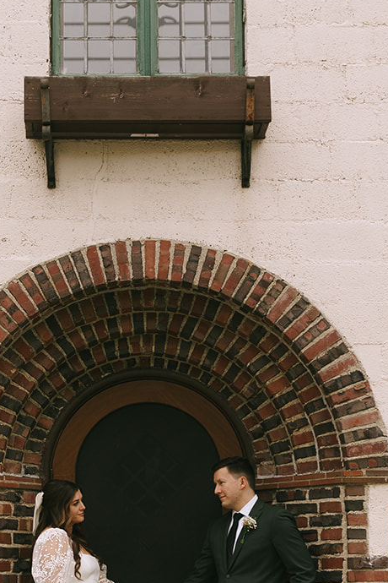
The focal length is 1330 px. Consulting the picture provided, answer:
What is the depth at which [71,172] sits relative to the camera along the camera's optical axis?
8540 millimetres

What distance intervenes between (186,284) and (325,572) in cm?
197

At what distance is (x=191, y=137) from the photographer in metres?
8.46

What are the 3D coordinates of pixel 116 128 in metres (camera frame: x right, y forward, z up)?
(-0.49, 8.33, 1.02)

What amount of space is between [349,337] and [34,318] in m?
2.00

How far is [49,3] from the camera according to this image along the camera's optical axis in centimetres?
862

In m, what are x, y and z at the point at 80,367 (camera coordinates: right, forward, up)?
(-0.76, 8.89, -0.50)

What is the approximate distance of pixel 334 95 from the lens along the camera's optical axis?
867 centimetres

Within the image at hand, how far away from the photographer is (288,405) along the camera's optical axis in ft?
28.7

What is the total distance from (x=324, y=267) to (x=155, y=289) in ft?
3.59

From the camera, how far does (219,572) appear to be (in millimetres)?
8580

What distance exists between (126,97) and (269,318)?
5.42ft

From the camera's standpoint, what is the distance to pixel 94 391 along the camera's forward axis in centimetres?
908

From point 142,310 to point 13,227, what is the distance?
1027 millimetres

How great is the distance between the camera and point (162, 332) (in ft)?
29.4

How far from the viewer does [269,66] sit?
865 cm

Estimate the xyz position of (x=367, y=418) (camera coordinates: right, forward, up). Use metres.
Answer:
(1.07, 8.41, -0.78)

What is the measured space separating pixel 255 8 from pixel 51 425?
121 inches
